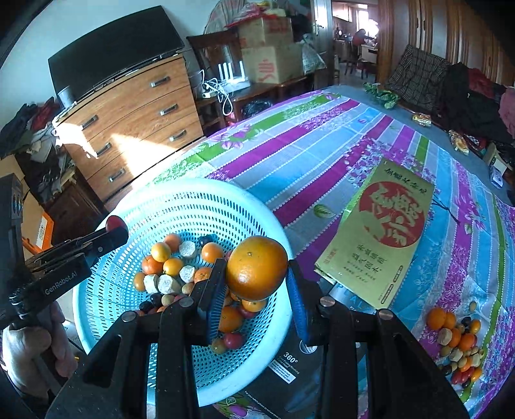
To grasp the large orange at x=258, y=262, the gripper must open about 3.1 centimetres.
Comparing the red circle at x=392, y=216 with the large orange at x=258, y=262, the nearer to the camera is the large orange.
